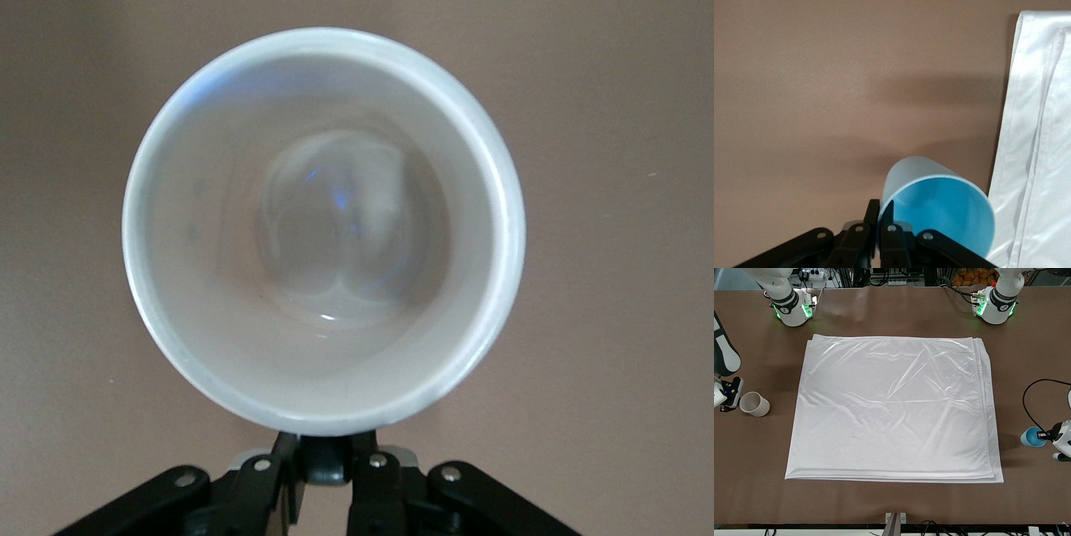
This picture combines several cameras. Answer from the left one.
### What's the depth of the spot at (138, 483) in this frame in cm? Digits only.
20.6

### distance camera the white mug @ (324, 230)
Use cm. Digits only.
18.4

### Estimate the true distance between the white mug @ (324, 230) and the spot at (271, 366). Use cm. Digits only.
7.6

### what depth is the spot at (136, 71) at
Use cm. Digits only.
18.3

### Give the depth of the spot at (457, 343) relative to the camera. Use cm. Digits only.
10.7

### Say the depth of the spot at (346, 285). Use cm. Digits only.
18.7

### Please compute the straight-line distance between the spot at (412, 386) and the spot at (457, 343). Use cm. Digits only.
1.5

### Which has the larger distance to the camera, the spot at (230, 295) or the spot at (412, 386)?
spot at (230, 295)

